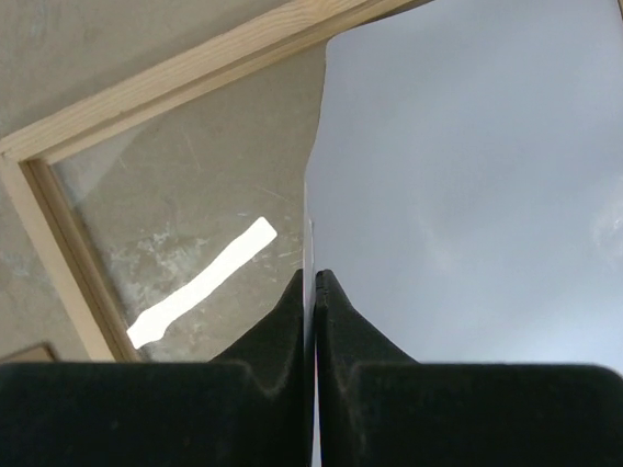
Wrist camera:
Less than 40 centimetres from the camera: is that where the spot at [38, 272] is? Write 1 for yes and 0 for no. 1
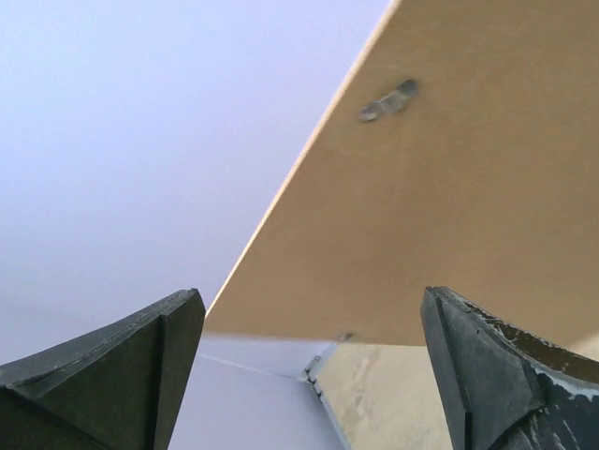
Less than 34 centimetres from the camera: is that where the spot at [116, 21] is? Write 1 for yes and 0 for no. 0
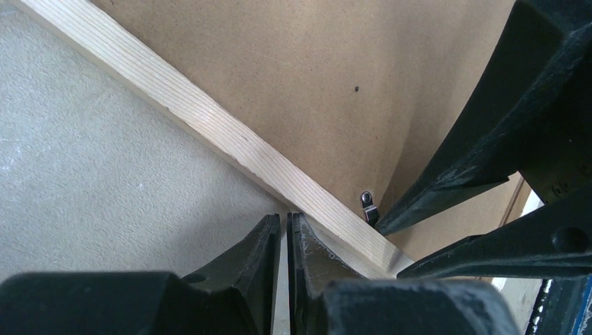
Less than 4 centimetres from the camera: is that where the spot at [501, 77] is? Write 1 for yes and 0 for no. 0
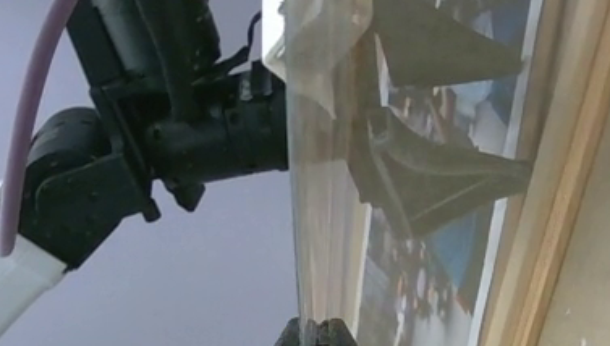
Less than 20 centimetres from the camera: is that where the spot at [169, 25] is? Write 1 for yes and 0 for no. 0
